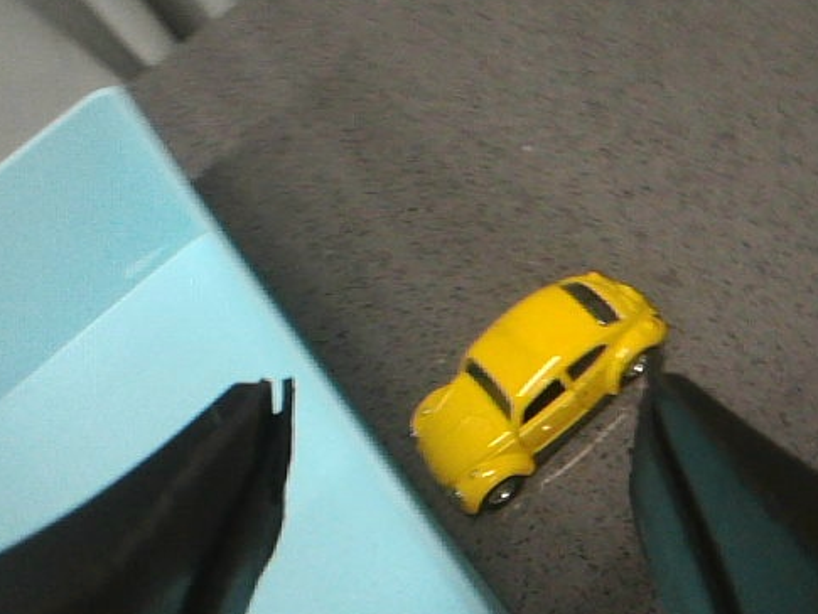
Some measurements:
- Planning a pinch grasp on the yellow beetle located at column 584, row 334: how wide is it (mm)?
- Looks like 46 millimetres.
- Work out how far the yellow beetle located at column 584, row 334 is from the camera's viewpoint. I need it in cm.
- It's roughly 29.5 centimetres from the lens.
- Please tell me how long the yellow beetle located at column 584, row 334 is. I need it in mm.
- 102 millimetres or so.
